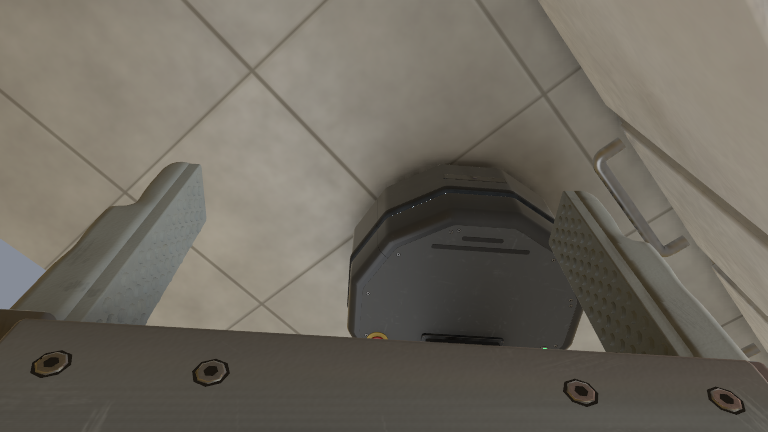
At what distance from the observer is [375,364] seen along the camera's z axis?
7.3cm

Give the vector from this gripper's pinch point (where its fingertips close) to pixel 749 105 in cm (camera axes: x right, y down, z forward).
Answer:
(28.1, -8.1, 23.2)

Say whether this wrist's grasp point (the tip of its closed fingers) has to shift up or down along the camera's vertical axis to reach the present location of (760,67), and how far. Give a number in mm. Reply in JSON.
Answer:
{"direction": "up", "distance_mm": 94}

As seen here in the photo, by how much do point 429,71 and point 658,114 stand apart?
53.4 centimetres

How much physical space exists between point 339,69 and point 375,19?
0.128m

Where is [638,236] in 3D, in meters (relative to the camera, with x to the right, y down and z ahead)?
(0.648, 0.052, 1.316)

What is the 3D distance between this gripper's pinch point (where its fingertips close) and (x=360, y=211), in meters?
1.115

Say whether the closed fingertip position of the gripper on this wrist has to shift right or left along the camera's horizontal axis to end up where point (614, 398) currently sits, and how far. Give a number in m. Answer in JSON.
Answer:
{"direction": "right", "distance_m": 0.032}

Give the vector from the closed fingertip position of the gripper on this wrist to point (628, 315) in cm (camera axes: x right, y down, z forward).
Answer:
(5.6, 2.6, -4.7)

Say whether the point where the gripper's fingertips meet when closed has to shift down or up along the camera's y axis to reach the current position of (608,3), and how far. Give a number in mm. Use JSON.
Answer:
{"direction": "up", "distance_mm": 223}

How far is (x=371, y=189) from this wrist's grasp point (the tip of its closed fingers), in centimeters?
108.6

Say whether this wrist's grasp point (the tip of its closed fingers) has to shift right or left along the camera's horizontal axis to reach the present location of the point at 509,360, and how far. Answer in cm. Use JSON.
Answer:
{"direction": "right", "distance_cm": 1.9}

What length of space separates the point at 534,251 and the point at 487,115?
33.0cm

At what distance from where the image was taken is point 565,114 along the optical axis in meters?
1.158

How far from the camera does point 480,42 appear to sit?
1.081 meters

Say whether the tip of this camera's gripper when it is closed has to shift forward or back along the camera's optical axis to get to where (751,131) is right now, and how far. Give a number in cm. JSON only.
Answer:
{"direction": "forward", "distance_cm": 26.4}

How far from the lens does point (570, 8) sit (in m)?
0.730

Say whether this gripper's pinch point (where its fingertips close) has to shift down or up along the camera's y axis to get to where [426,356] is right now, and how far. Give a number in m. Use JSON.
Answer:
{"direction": "down", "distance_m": 0.024}

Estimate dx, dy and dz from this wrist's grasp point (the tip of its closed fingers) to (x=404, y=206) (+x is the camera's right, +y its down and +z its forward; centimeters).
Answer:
(4.3, -1.6, 91.7)

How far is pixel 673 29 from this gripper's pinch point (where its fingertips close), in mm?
393
